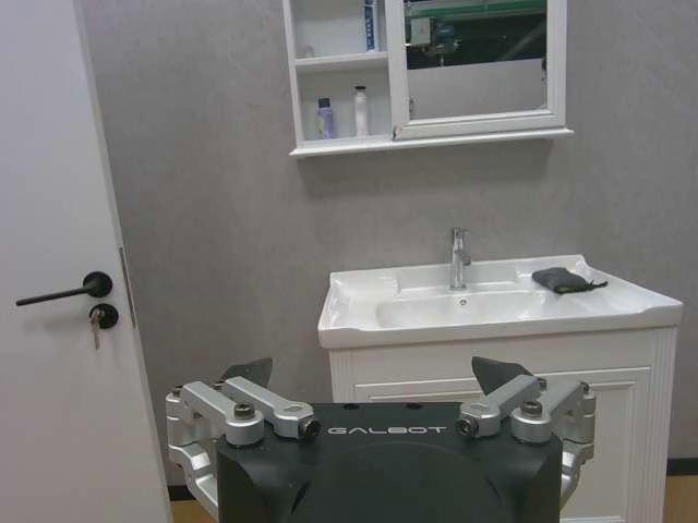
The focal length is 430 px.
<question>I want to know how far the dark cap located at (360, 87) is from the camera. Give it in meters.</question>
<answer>about 1.146 meters</answer>
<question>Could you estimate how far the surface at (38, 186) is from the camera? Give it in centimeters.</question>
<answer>about 74.9 centimeters</answer>
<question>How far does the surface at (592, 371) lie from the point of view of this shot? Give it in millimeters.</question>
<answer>about 891 millimeters</answer>
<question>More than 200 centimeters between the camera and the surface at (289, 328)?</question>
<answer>no</answer>
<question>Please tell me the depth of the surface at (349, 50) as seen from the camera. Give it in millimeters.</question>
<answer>about 1154 millimeters</answer>
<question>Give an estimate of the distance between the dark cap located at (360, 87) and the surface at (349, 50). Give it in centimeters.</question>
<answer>about 10.9 centimeters</answer>
